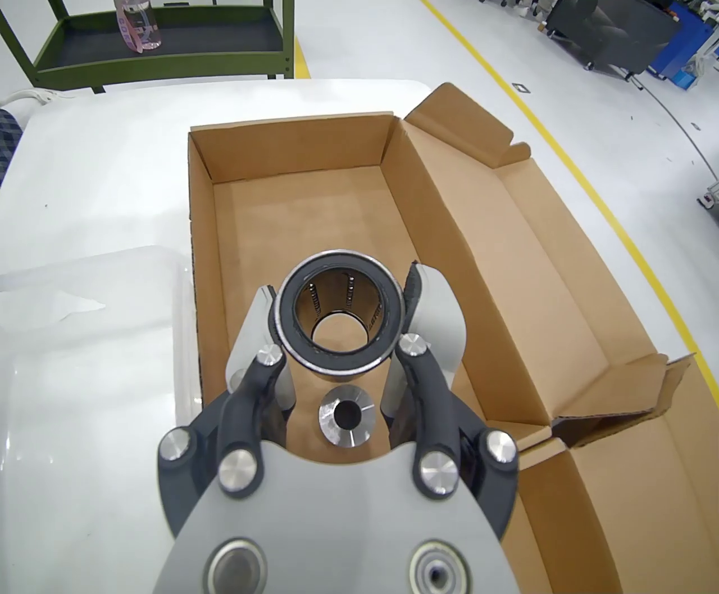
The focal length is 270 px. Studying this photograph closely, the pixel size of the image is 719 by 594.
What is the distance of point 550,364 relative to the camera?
0.192 metres

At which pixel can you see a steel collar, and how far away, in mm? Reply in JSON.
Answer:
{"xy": [346, 417], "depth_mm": 172}

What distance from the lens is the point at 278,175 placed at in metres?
0.306

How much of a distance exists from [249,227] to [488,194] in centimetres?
27.6

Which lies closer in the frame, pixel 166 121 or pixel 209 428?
pixel 209 428

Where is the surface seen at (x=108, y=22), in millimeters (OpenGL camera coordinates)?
(-731, 798, -708)

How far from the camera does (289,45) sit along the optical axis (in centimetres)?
67.1

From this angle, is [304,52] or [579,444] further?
[304,52]

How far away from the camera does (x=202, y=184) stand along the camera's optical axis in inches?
9.73

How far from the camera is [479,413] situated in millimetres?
224

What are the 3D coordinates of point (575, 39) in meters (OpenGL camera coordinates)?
(1.925, 2.089, -1.991)

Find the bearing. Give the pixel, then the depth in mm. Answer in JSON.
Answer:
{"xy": [337, 361], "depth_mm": 100}

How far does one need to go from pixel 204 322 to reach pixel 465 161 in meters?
0.334

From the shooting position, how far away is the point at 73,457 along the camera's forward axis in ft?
0.601

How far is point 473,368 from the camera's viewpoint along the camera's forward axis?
229mm

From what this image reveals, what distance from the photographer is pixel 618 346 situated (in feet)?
0.926

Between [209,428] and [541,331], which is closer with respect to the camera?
[209,428]

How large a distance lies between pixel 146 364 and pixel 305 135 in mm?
257

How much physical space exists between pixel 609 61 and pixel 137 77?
3292mm

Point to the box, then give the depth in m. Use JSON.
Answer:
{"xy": [292, 225], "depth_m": 0.282}
